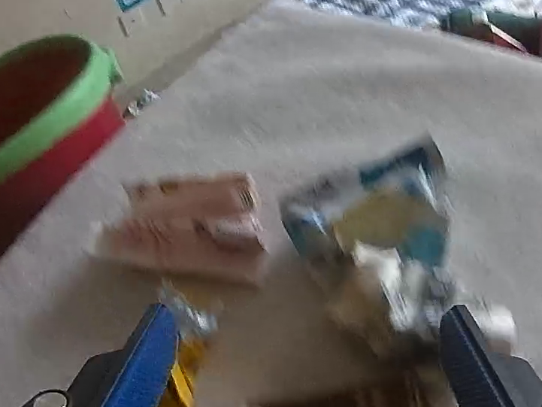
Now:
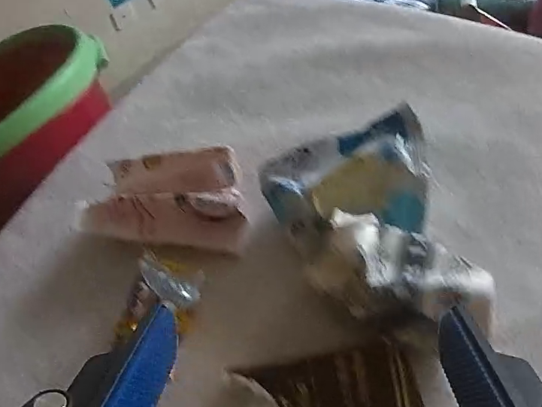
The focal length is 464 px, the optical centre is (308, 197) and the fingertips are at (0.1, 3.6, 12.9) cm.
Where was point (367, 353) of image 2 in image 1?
[387, 390]
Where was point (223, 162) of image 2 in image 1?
[242, 190]
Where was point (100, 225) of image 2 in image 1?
[116, 250]
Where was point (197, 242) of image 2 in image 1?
[215, 270]
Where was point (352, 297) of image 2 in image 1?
[373, 335]
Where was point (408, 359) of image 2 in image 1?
[427, 397]
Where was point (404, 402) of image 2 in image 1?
out of view
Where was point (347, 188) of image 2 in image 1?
[369, 222]
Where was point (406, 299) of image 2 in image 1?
[427, 339]
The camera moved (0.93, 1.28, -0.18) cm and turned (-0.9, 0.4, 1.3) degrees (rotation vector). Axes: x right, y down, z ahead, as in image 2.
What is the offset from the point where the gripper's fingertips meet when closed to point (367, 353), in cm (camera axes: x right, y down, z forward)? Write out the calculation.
Same point in image 1: (387, 390)
Lens distortion: too large to triangulate
Depth by eye ≈ 18.3 cm
Right of the camera ≈ 2.4 cm
Down from the camera ≈ 6.4 cm
Offset = (right, down, depth) - fingertips = (2.4, 6.4, 18.3) - (0.1, 3.6, 12.9) = (2.3, 2.8, 5.4) cm
Between the fingers? no
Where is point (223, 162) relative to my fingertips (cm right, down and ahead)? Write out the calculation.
Same point in image 1: (242, 190)
Lens distortion: small
Without the rotation = (242, 190) rotated by (0.9, -0.4, -1.3) degrees = (238, 184)
Parallax in y = 184 - 162 = 22 px
Pixels from centre = 184 - 197 = -13 px
Depth = (focal length * move down - pixels from centre * move ahead) / parallax = (464 * 1.28 - (-13) * (-0.18)) / 22 = (593.92 - 2.34) / 22 = 591.58 / 22 = 26.9 cm
Right of the camera = (x - centre x) * depth / focal length = (223 - 308) * 26.9 / 464 = -4.9 cm
Down from the camera = (y - centre y) * depth / focal length = (162 - 197) * 26.9 / 464 = -2.0 cm
Offset = (right, down, depth) - fingertips = (-4.9, -2.0, 26.9) - (0.1, 3.6, 12.9) = (-5.0, -5.6, 14.0) cm
Between the fingers? no
